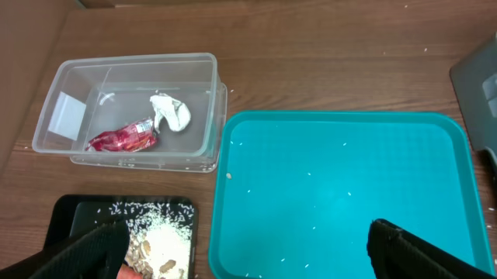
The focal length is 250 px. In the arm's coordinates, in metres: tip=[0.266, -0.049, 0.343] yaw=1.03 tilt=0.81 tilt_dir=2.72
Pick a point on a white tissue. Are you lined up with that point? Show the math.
White tissue: at (169, 108)
Spot straight below the gripper: (274, 230)
Gap right in the picture ≈ -0.181 m
Gap up in the picture ≈ 0.204 m
Picture right, in the arm's axes = (cos(yaw), sin(yaw)) = (cos(1.03), sin(1.03)) = (0.515, 0.857)
Picture up, in the arm's axes = (-sin(yaw), cos(yaw)) = (-0.857, 0.515)
Move = gap right × picture right + gap up × picture up = -0.181 × (0.515, 0.857) + 0.204 × (-0.857, 0.515) = (-0.268, -0.050) m
New position = tip + move = (0.266, -0.049) + (-0.268, -0.050) = (-0.002, -0.099) m
Length of the move = √((-0.268)² + (-0.050)²) = 0.273 m
Lined up (within 0.02 m)? 0.273 ≥ 0.02, so no
